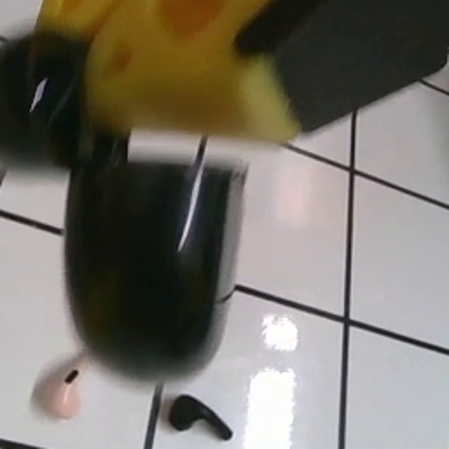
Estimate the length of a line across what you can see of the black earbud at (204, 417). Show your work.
Physical size ≈ 2.8 cm
Edges: (168, 409), (226, 423)
Size in pixels = √((226 - 168)² + (423 - 409)²) = 60 px
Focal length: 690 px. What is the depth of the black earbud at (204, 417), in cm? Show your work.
Distance from the camera = focal length × physical size / size in pixels = 690 × 2.8 / 60 = 32.2 cm
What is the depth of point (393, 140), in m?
0.46
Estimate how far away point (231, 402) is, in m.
0.33
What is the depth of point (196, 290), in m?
0.08
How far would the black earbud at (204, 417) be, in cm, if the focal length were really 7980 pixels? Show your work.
Distance from the camera = focal length × physical size / size in pixels = 7980 × 2.8 / 60 = 372.4 cm
